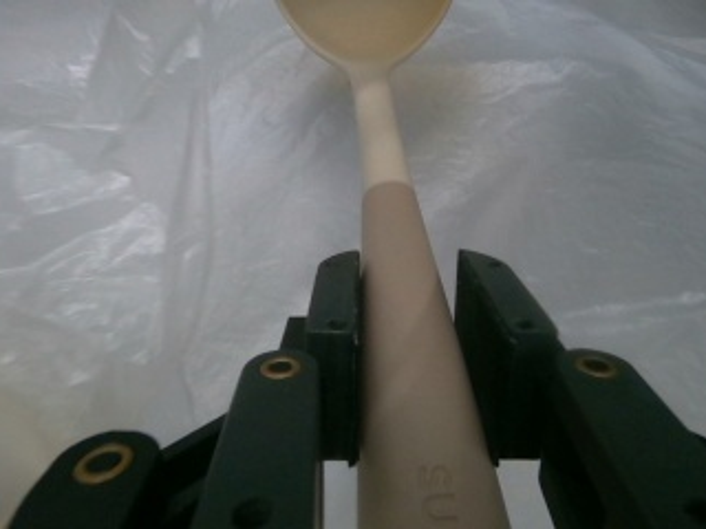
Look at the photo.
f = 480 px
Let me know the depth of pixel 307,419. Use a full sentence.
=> The estimated depth of pixel 307,419 from the camera is 60 mm.
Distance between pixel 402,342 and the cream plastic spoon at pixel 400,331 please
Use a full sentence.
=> The actual distance between pixel 402,342 and the cream plastic spoon at pixel 400,331 is close to 3 mm.
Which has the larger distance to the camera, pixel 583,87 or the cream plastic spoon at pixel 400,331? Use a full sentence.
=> Of the pair pixel 583,87 and the cream plastic spoon at pixel 400,331, the one farther out is pixel 583,87.
